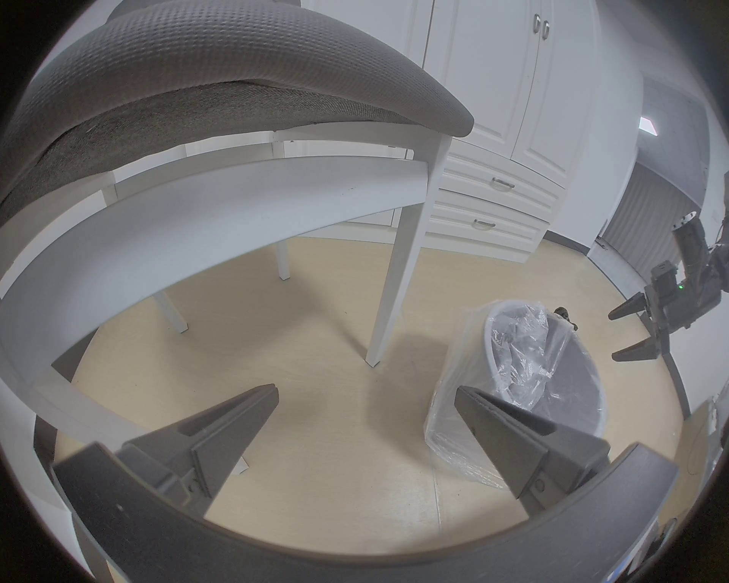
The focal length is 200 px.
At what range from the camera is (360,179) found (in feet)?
0.363

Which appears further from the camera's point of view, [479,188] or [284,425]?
[479,188]

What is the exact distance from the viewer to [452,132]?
0.110 meters

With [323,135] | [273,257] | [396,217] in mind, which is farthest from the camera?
[396,217]

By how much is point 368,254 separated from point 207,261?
68.5 cm

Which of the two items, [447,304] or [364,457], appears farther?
[447,304]

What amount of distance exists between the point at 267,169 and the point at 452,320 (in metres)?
0.578

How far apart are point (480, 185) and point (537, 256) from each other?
853 mm

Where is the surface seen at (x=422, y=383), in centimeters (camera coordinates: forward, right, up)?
(39.4, 12.5, -19.6)

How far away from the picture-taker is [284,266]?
55.1 centimetres

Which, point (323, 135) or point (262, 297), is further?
point (262, 297)

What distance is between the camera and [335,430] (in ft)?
1.014

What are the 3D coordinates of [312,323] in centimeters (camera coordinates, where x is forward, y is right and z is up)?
(47.8, -12.9, -7.6)

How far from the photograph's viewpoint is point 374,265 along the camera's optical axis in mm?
686

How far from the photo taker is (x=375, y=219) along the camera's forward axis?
73.5 centimetres

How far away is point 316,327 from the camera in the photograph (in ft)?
1.538

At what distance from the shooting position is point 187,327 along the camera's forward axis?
1.316ft

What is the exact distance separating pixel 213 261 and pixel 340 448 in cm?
35.9

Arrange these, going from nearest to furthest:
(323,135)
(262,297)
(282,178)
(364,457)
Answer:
(282,178) < (323,135) < (364,457) < (262,297)

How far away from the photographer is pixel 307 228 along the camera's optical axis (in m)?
0.100

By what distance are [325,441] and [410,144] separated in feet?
1.441

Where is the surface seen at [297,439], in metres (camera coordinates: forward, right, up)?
(0.288, -0.118, -0.259)

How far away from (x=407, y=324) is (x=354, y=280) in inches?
8.55
